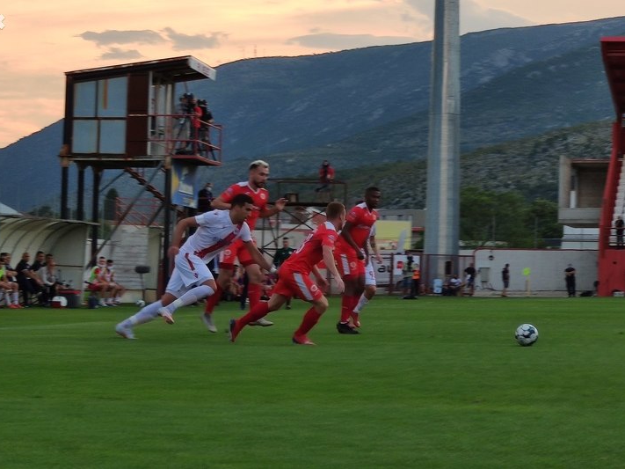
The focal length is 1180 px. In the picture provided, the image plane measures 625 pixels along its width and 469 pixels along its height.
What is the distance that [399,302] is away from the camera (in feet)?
125

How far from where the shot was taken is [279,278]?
14473 mm

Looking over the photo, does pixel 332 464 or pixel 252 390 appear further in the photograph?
pixel 252 390

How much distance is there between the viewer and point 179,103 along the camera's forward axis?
43.8 m

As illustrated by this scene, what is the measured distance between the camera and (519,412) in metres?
8.27

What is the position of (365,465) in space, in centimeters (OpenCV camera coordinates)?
(29, 125, 641)

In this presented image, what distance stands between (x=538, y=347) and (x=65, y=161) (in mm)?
31070

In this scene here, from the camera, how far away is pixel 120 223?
44.1 metres

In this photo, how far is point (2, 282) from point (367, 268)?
14482 mm

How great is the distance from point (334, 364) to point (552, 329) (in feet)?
25.5

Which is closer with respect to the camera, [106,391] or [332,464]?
[332,464]

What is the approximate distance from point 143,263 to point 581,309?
696 inches

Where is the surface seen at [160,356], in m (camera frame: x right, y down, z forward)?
(-1.62, 1.30, 12.60)

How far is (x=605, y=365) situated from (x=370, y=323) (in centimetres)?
967

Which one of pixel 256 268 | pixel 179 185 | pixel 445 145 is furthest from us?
pixel 445 145

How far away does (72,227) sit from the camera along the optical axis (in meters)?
35.7

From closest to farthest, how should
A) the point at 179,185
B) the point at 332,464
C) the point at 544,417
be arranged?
the point at 332,464 < the point at 544,417 < the point at 179,185

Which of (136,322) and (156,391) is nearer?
(156,391)

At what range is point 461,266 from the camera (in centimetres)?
5674

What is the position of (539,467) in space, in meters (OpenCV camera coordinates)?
(1.21, 1.24, 6.32)

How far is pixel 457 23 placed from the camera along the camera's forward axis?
50.3m

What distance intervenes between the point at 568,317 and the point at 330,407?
1604cm

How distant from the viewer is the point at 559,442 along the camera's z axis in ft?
23.2
